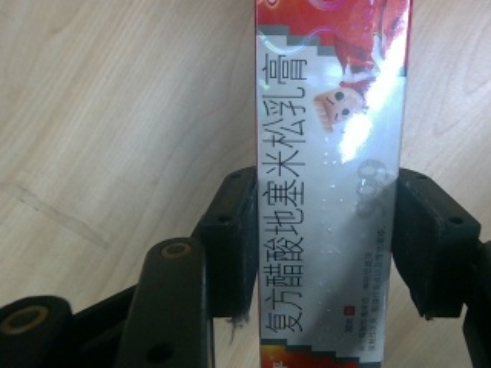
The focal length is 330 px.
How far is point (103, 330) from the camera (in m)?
0.066
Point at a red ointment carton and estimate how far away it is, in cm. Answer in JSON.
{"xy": [332, 42], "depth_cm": 8.5}
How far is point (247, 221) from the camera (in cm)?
8.2
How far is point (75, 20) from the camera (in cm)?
19.6
